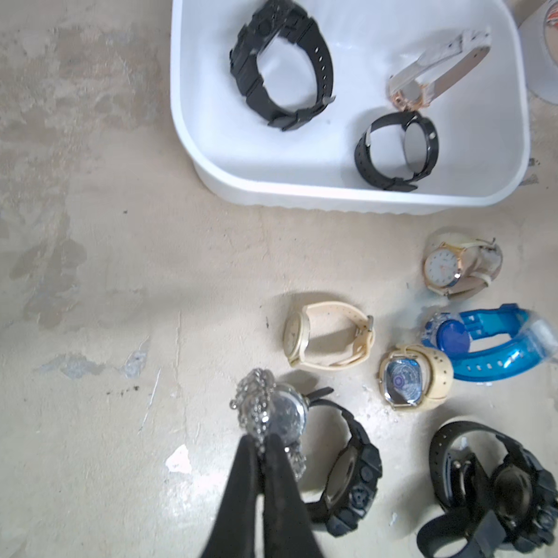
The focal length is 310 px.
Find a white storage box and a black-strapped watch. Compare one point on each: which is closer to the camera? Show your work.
White storage box: at (259, 165), depth ≈ 24.2 cm
Black-strapped watch: at (281, 18), depth ≈ 21.2 cm
Compare the depths: 21.2 < 24.2
Closer to the camera: black-strapped watch
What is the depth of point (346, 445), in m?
0.233
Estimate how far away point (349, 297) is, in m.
0.247
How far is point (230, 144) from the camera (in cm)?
24.0
